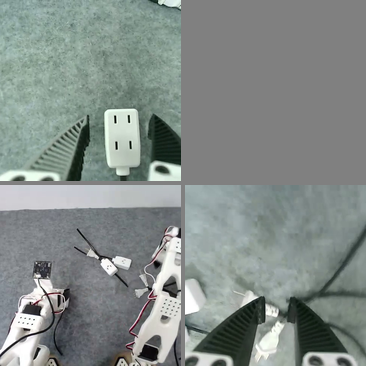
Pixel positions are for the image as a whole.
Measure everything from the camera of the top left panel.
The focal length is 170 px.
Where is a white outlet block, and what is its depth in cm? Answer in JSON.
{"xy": [121, 137], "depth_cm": 14.5}
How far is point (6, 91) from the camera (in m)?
0.166
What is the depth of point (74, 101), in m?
0.169
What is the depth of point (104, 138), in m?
0.163
